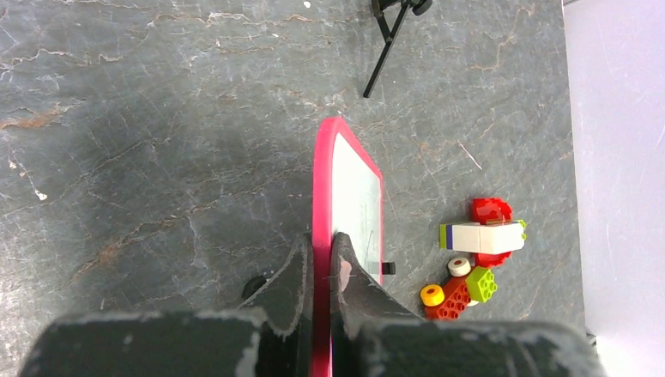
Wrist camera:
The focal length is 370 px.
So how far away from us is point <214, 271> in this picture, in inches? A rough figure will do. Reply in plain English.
Looking through the camera, point <214, 271> is about 12 inches away.
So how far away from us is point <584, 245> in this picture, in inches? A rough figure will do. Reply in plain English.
Looking through the camera, point <584, 245> is about 31 inches away.
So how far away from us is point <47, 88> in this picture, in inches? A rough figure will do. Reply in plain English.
Looking through the camera, point <47, 88> is about 10 inches away.
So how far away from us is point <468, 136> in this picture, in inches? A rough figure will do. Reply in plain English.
Looking through the camera, point <468, 136> is about 21 inches away.
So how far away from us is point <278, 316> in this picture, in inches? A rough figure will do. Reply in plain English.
Looking through the camera, point <278, 316> is about 3 inches away.
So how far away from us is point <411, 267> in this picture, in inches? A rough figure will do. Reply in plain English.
Looking through the camera, point <411, 267> is about 18 inches away.
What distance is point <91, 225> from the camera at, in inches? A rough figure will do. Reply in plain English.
Point <91, 225> appears at a camera distance of 10 inches.
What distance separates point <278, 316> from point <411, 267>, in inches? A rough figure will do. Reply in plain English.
The estimated distance from point <411, 267> to point <278, 316> is 16 inches.
